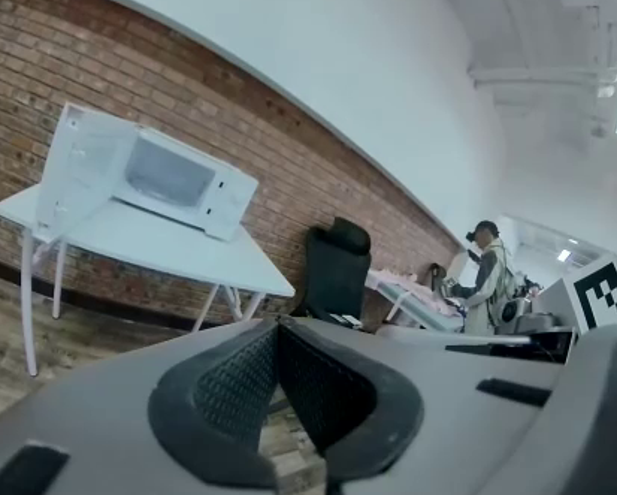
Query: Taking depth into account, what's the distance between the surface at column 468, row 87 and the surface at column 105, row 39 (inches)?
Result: 106.4
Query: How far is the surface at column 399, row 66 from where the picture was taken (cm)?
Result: 112.2
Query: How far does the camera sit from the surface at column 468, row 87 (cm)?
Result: 159.7
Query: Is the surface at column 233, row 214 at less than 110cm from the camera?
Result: Yes.
